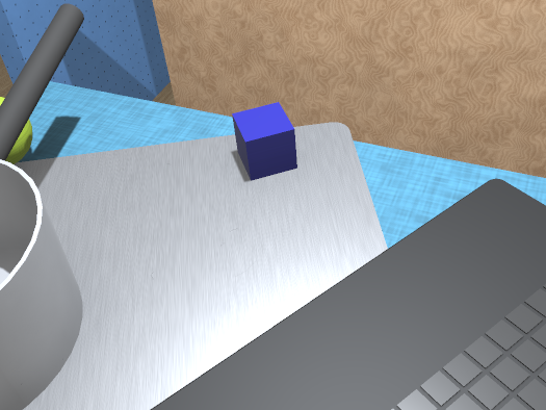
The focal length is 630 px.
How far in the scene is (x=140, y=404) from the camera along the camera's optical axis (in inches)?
15.31

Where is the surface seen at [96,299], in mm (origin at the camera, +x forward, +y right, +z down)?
(452, -128, 68)

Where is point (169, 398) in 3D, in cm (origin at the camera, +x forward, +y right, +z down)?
(37.8, -6.3, 11.6)

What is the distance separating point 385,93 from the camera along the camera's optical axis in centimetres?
79.0

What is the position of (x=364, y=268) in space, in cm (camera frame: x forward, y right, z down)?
(43.7, 6.4, 4.4)

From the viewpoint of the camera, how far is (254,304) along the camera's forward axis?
0.437m

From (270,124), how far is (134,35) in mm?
1604

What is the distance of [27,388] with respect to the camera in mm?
388

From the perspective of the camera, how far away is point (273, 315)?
0.429 metres

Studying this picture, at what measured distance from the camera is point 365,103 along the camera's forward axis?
32.02 inches

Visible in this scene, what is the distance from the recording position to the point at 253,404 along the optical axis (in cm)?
37.0

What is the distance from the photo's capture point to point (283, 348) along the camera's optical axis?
396 millimetres

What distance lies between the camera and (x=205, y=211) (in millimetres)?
508
